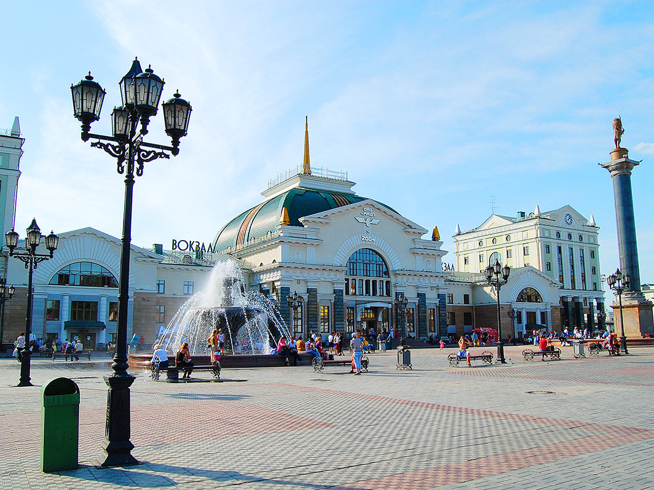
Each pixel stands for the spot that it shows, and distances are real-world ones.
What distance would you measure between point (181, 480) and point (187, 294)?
157 ft

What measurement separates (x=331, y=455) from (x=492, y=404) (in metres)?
5.94

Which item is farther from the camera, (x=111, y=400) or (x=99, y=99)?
(x=99, y=99)

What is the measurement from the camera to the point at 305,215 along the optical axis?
187ft

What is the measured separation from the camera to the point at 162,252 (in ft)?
194

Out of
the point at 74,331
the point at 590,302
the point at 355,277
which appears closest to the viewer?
the point at 74,331

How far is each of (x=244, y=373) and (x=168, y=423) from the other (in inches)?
481

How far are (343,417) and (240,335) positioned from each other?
708 inches

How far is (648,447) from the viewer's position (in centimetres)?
765

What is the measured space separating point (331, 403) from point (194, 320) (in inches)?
648

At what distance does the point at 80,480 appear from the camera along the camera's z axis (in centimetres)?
650

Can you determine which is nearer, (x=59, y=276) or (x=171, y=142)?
(x=171, y=142)

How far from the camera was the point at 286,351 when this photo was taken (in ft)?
83.2

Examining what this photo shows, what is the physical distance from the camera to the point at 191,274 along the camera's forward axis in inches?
2102

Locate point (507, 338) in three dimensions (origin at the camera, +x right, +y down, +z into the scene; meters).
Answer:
(21.20, 11.02, 65.00)

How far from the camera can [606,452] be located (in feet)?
24.4

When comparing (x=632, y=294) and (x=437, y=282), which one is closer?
(x=632, y=294)

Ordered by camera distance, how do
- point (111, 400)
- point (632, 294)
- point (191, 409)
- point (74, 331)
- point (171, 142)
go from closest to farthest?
point (111, 400)
point (171, 142)
point (191, 409)
point (632, 294)
point (74, 331)

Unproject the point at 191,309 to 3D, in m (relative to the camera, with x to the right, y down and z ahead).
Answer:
(-6.93, 3.32, 28.42)

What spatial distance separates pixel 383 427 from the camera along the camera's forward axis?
9765mm

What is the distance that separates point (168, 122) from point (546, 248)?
76.9m

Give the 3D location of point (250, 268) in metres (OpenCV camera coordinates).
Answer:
(-7.97, 2.47, 57.85)

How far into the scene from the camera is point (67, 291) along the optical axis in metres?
44.3
